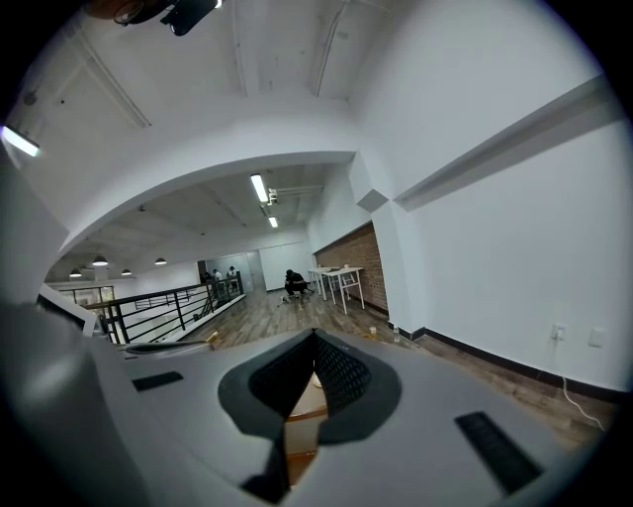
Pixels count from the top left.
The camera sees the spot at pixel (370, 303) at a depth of 2.6 m.
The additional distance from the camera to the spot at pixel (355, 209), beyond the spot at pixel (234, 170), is 0.8 m.
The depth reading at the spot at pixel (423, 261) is 1.3 m.
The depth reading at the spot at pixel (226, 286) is 5.1 m.
